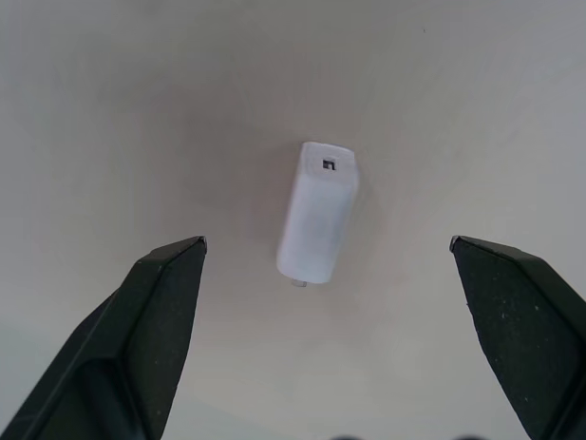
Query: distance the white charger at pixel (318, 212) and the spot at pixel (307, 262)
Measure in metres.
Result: 0.024 metres
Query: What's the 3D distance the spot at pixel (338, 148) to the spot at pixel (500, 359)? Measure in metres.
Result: 0.096 metres
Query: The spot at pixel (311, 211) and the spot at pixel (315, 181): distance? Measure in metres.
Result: 0.012 metres
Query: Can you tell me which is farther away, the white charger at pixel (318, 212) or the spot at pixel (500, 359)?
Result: the white charger at pixel (318, 212)
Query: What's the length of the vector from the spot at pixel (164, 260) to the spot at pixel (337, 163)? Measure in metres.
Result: 0.085 metres
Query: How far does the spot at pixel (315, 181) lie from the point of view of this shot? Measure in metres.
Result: 0.135 metres
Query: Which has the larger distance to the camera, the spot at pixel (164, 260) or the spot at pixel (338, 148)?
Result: the spot at pixel (338, 148)
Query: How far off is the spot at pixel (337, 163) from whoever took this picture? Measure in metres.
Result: 0.144 metres
